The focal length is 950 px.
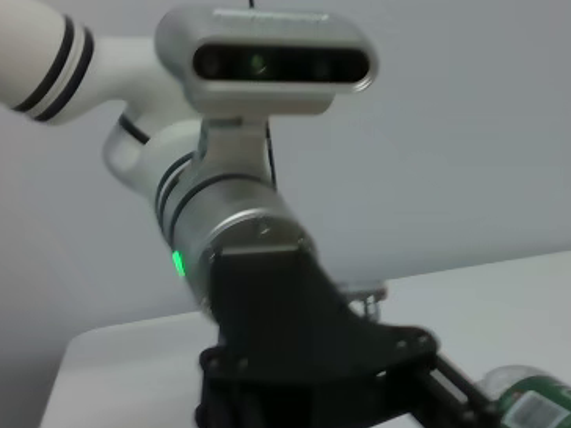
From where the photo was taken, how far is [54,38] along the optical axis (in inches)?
18.96

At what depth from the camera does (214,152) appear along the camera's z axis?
466 mm

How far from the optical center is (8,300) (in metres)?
0.86

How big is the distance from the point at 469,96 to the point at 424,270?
16.9 centimetres

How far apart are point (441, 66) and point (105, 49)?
0.42 meters

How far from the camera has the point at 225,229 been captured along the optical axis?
41.1 cm

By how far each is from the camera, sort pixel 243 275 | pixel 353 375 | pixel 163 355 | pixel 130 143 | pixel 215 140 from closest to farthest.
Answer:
pixel 353 375 → pixel 243 275 → pixel 215 140 → pixel 130 143 → pixel 163 355

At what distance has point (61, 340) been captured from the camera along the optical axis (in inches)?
34.04

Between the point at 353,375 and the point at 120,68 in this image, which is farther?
the point at 120,68

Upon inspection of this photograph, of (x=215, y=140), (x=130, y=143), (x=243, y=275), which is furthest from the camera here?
(x=130, y=143)

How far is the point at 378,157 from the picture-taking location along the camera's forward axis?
861mm

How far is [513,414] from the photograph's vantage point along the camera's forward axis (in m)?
0.46

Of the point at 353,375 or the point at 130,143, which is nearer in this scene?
the point at 353,375

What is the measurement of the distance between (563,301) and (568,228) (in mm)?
151

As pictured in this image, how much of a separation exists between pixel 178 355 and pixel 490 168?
331mm

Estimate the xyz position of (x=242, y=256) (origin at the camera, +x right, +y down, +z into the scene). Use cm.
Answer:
(-1.8, 1.7, 39.6)

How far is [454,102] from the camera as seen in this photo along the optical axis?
2.792ft

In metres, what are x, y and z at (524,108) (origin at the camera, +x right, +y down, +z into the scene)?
(0.219, -0.096, 0.854)

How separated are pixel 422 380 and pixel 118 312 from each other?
1.822 ft

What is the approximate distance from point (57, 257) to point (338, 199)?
0.25m

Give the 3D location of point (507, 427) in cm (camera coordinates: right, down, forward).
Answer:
(10.7, 10.3, 45.6)

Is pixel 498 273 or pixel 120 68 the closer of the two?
pixel 120 68

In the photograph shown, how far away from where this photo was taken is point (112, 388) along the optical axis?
2.316 feet
